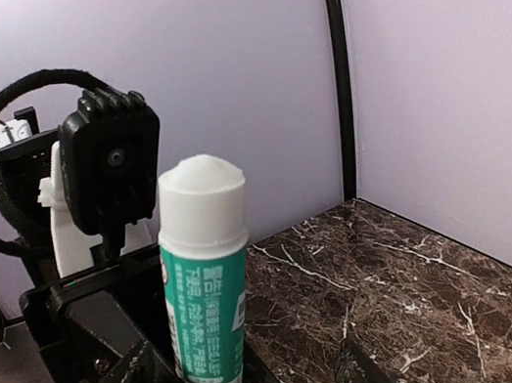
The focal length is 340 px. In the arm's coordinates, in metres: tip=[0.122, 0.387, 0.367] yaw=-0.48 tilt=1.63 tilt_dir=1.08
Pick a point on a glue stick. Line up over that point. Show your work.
Glue stick: pixel (204, 234)
Going straight down, the gripper lands at: (244, 356)
Error right in the image: about -0.003 m
Error up in the image: about -0.001 m
Image right, in the arm's axes = (cos(yaw), sin(yaw)) = (cos(-0.48), sin(-0.48)) = (0.887, -0.462)
Image up, in the arm's axes = (-sin(yaw), cos(yaw)) = (0.462, 0.887)
Move = error right * image right + error up * image up = -0.003 * (0.887, -0.462) + (-0.001) * (0.462, 0.887) = (-0.003, 0.000) m
New position = tip + move = (0.122, 0.387) + (-0.003, 0.000) = (0.119, 0.387) m
Length of the move = sqrt((-0.003)^2 + 0.000^2) = 0.003 m
Lined up before moving (within 0.02 m)? 0.003 < 0.02, so yes
